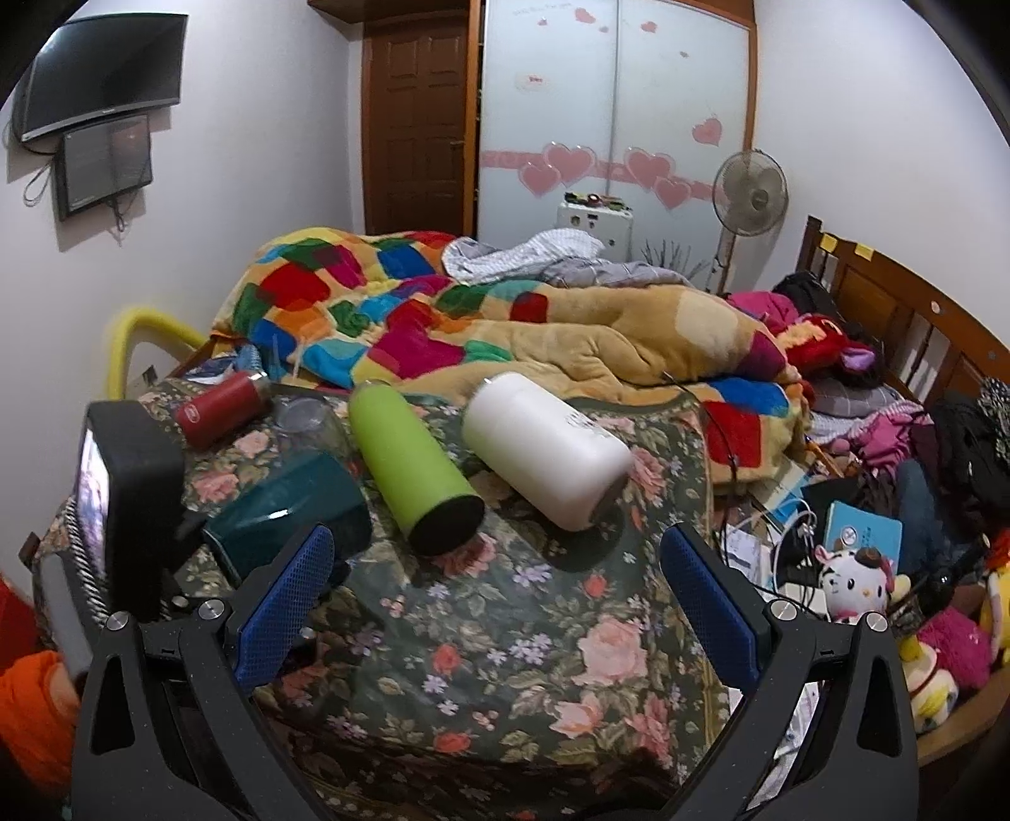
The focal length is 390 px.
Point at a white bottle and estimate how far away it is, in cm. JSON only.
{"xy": [569, 466], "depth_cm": 26.9}
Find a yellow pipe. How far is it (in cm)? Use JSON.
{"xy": [187, 337], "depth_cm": 116.4}
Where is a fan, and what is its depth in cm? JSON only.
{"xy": [748, 189], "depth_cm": 117.8}
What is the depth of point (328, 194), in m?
2.142
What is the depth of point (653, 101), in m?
1.394
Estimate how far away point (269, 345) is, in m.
0.654
